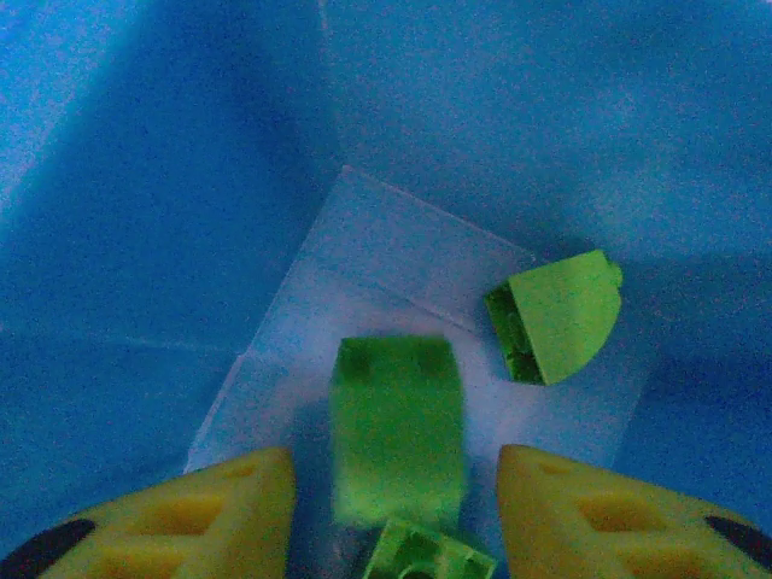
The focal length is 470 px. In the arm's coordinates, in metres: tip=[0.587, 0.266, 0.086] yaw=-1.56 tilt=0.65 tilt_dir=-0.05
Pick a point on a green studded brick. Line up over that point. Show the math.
Green studded brick: at (396, 422)
Where the gripper would land: (394, 468)
Offset right in the image: about 0.000 m
Offset up in the image: about 0.009 m
Image right, in the arm's axes = (cos(yaw), sin(yaw)) = (cos(-1.56), sin(-1.56)) = (0.011, -1.000)
Image up, in the arm's axes = (-sin(yaw), cos(yaw)) = (1.000, 0.011)
Move = offset right * image right + offset up * image up = 0.000 * (0.011, -1.000) + 0.009 * (1.000, 0.011) = (0.009, 0.000) m
Goal = tip + move = (0.587, 0.266) + (0.009, 0.000) = (0.596, 0.266) m
Length of the move = sqrt(0.009^2 + 0.000^2) = 0.009 m
Lined up to begin with (within 0.02 m)? 0.009 < 0.02, so yes
